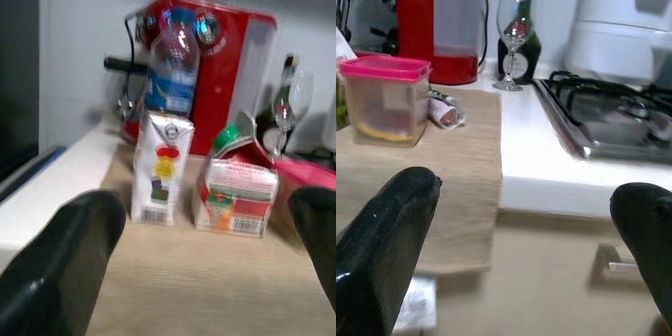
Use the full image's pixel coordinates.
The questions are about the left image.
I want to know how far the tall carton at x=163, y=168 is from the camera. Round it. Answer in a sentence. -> The depth of the tall carton at x=163, y=168 is 25 cm.
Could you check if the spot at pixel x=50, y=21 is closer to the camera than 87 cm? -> yes
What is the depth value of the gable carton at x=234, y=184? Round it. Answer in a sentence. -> From where the picture was taken, the gable carton at x=234, y=184 is about 25 cm away.
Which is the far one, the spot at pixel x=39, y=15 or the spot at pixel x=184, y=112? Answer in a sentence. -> Comparing the spot at pixel x=39, y=15 with the spot at pixel x=184, y=112, the object at greater depth is the spot at pixel x=39, y=15.
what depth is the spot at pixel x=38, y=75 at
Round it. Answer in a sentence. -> The camera sees the spot at pixel x=38, y=75 at a depth of 64 cm.
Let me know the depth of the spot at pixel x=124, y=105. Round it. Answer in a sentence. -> The camera is separated from the spot at pixel x=124, y=105 by 55 cm.
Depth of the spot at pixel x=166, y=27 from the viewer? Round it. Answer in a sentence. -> The camera is separated from the spot at pixel x=166, y=27 by 33 cm.
